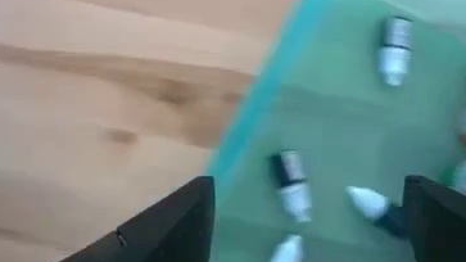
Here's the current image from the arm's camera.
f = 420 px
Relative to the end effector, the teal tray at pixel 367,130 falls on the right.
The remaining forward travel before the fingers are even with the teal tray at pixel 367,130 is 19 centimetres.
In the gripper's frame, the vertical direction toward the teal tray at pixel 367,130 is down.
